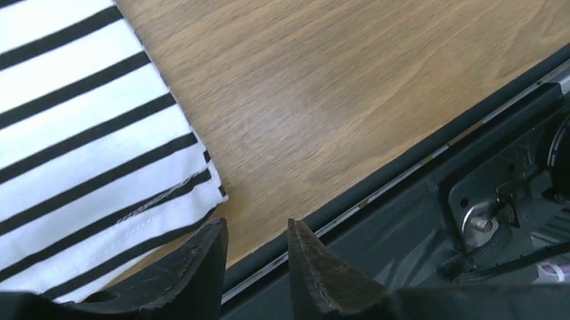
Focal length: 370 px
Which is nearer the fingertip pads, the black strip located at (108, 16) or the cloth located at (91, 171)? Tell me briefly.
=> The cloth is nearer.
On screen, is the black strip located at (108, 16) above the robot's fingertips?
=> Yes.
